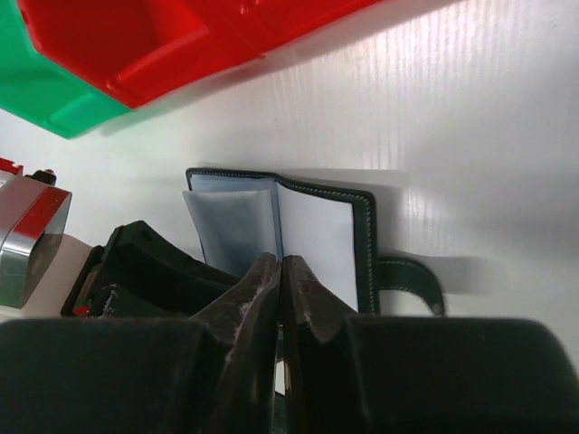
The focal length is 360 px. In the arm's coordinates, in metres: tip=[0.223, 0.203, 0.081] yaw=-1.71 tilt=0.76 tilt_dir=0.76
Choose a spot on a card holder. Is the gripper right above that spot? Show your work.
Card holder: at (324, 223)
Going straight down, the gripper lands at: (350, 215)
Offset right in the picture: about -0.018 m
Offset up in the picture: about -0.011 m
Picture right, in the arm's axes = (cos(yaw), sin(yaw)) = (cos(-1.71), sin(-1.71)) = (-0.139, -0.990)
Picture up, in the arm's axes = (-sin(yaw), cos(yaw)) = (0.990, -0.139)
Move = offset right * picture right + offset up * picture up = -0.018 * (-0.139, -0.990) + (-0.011) * (0.990, -0.139) = (-0.008, 0.019) m
New position = tip + move = (0.223, 0.203) + (-0.008, 0.019) = (0.215, 0.222) m
Length of the move = sqrt((-0.008)^2 + 0.019^2) = 0.021 m
Lined up (within 0.02 m)? 0.021 >= 0.02, so no
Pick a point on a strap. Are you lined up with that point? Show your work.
Strap: at (404, 275)
Going straight down, the gripper lands at: (350, 215)
Offset right in the picture: about 0.031 m
Offset up in the picture: about -0.031 m
Picture right, in the arm's axes = (cos(yaw), sin(yaw)) = (cos(-1.71), sin(-1.71)) = (-0.139, -0.990)
Picture up, in the arm's axes = (-sin(yaw), cos(yaw)) = (0.990, -0.139)
Move = offset right * picture right + offset up * picture up = 0.031 * (-0.139, -0.990) + (-0.031) * (0.990, -0.139) = (-0.035, -0.026) m
New position = tip + move = (0.223, 0.203) + (-0.035, -0.026) = (0.188, 0.177) m
Length of the move = sqrt((-0.035)^2 + (-0.026)^2) = 0.044 m
Lined up (within 0.02 m)? 0.044 >= 0.02, so no
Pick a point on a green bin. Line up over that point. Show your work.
Green bin: at (41, 92)
Going straight down, the gripper lands at: (350, 215)
Offset right in the picture: about -0.270 m
Offset up in the picture: about 0.052 m
Picture right, in the arm's axes = (cos(yaw), sin(yaw)) = (cos(-1.71), sin(-1.71)) = (-0.139, -0.990)
Picture up, in the arm's axes = (-sin(yaw), cos(yaw)) = (0.990, -0.139)
Move = offset right * picture right + offset up * picture up = -0.270 * (-0.139, -0.990) + 0.052 * (0.990, -0.139) = (0.089, 0.260) m
New position = tip + move = (0.223, 0.203) + (0.089, 0.260) = (0.312, 0.463) m
Length of the move = sqrt(0.089^2 + 0.260^2) = 0.275 m
Lined up to begin with (within 0.02 m)? 0.275 >= 0.02, so no
